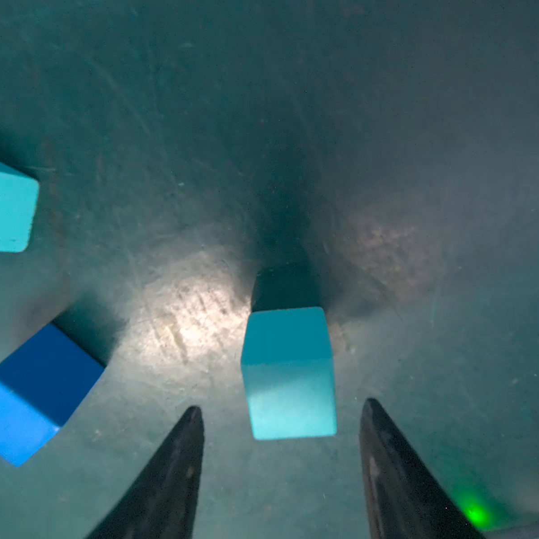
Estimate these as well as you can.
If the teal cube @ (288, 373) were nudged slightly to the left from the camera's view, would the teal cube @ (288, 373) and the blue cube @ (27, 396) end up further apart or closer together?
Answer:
closer together
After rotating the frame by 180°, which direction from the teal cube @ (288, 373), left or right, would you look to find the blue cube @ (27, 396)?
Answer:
right
